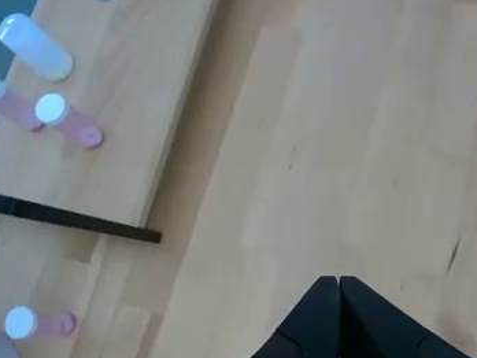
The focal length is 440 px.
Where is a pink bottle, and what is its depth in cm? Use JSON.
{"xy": [54, 111], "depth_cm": 36.1}
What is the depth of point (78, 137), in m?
0.402
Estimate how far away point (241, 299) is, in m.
0.409
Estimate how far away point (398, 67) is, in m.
0.439
